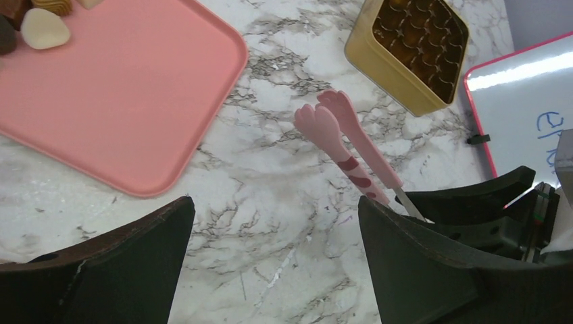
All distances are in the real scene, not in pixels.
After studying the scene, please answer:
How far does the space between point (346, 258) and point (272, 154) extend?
16.8cm

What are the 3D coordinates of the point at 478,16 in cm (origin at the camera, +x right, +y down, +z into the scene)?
(42.1, -33.1, 64.2)

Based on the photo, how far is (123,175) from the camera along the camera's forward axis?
27.9 centimetres

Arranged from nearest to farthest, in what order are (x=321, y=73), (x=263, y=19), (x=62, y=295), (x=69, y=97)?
(x=62, y=295)
(x=69, y=97)
(x=263, y=19)
(x=321, y=73)

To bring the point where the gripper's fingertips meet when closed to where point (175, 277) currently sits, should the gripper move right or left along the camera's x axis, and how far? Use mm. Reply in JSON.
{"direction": "left", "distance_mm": 41}

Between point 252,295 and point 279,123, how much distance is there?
204 millimetres

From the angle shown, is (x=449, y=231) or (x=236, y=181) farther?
(x=236, y=181)

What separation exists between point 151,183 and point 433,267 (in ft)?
0.907

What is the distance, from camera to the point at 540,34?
2.232 ft

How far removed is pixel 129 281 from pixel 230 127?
0.867 feet

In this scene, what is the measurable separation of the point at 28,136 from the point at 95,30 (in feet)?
0.391

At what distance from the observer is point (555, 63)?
488 millimetres

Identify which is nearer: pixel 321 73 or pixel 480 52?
pixel 321 73

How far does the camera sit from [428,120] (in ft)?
1.658

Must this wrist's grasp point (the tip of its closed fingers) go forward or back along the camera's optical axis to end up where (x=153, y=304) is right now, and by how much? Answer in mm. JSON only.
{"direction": "back", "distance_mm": 45}

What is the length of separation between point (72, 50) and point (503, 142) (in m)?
0.642

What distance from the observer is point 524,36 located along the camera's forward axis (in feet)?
2.305

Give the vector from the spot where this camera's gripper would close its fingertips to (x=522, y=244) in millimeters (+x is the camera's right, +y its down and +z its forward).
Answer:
(166, 35, 48)

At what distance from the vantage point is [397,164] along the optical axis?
0.453 m

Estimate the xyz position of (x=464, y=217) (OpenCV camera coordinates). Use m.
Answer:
(0.165, 0.048, 0.273)

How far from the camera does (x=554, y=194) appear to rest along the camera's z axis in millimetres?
209

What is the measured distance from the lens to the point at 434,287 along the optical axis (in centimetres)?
7.3

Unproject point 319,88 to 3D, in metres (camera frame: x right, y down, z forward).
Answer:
(0.042, -0.108, 0.406)

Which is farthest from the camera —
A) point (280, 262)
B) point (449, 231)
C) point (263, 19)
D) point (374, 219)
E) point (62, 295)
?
point (263, 19)

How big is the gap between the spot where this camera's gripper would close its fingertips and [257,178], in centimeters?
19.7

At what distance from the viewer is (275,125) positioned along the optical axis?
36.6cm

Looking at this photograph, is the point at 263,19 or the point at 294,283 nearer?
the point at 294,283
